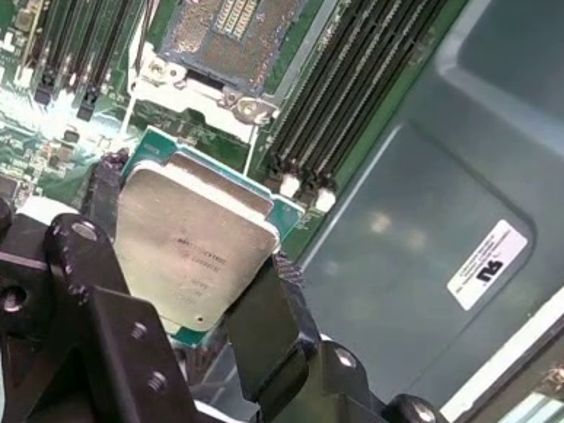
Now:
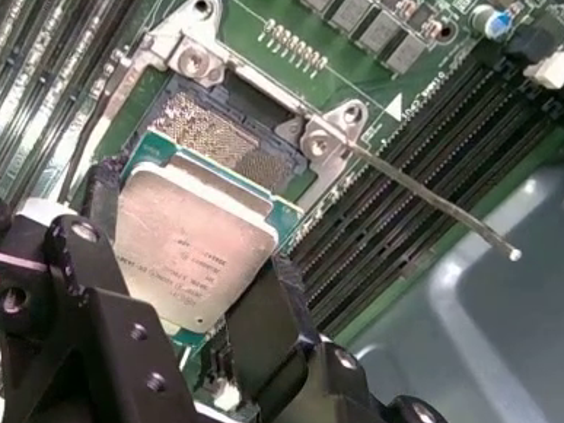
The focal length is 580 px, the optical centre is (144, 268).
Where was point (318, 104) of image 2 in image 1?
out of view
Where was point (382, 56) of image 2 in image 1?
out of view
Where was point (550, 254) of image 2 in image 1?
[519, 0]
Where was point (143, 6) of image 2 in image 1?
out of view
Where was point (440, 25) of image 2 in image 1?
out of view
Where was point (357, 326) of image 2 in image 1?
[384, 113]
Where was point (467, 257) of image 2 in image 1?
[460, 32]
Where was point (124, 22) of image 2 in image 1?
out of view
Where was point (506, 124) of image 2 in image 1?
out of view
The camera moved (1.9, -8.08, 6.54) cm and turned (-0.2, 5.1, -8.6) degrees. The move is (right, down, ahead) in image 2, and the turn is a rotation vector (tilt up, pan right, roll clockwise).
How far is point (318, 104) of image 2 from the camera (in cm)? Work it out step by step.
In image 1: out of view, so can't triangulate
Depth ≈ 17.4 cm
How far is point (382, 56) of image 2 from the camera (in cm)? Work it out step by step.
In image 1: out of view, so can't triangulate
Depth ≈ 16.4 cm
